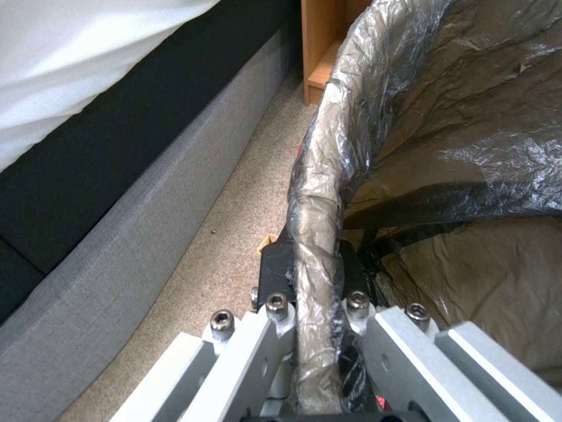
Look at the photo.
1. Give the depth of the point at (100, 227) relative to the camera. (Unit: centimetres)
Depth: 37.5cm.
2. How far is the point at (236, 177) from me, looking through this camera? (Unit: centimetres)
I'd say 65.5cm.
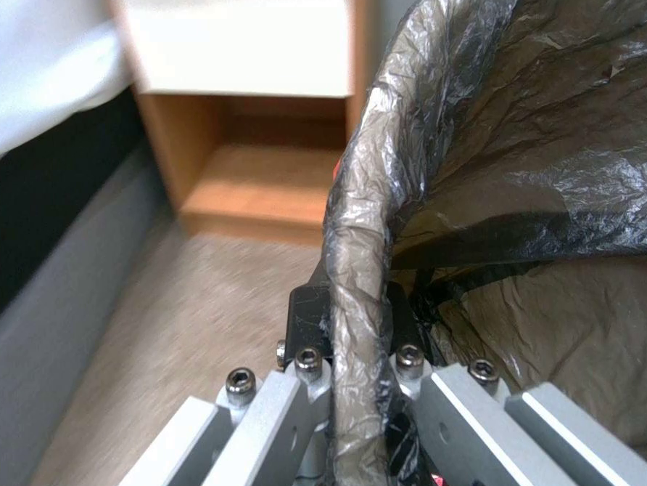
3. Give the depth of the point at (295, 235) relative to the camera. (Unit: centimetres)
Depth: 70.7cm.
4. How far is the point at (150, 45) from me, looking through this camera? (Unit: centimetres)
I'd say 48.7cm.
